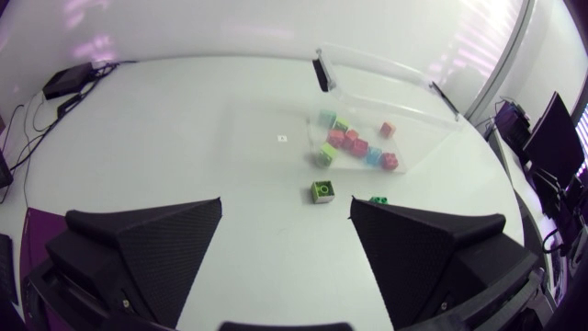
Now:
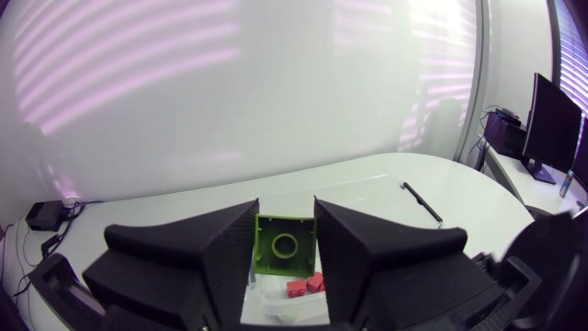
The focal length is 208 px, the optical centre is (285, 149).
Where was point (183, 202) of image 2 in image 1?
[226, 62]
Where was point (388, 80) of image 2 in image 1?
[428, 22]
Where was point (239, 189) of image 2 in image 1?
[281, 62]
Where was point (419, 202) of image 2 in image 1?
[442, 96]
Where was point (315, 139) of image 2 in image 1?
[356, 42]
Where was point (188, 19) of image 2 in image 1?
out of view
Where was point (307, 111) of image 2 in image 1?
[357, 17]
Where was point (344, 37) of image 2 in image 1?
out of view
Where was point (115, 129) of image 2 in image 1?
out of view
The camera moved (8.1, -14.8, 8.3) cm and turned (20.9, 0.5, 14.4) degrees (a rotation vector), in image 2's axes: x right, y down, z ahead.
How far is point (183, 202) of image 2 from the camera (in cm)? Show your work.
In image 1: (226, 62)
Lens distortion: too large to triangulate
Depth by eye ≈ 55.0 cm
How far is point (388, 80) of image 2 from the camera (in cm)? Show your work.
In image 1: (428, 22)
Lens distortion: too large to triangulate
Depth by eye ≈ 67.6 cm
